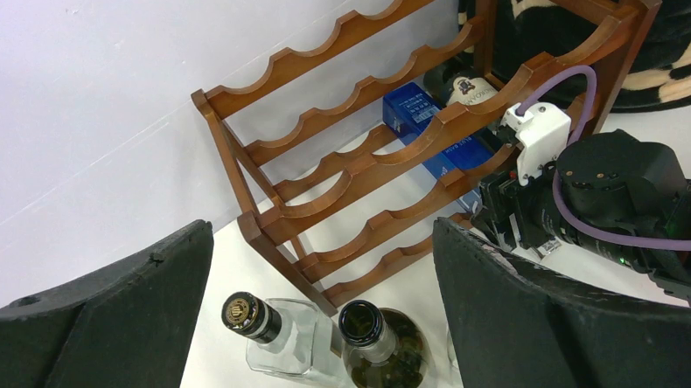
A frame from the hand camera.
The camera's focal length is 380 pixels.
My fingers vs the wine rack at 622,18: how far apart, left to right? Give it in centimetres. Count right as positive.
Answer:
27.4
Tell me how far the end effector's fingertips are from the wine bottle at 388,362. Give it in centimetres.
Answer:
19.6
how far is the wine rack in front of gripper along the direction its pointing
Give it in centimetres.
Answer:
24.9
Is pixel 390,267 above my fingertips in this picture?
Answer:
no
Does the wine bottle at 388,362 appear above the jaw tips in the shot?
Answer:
no
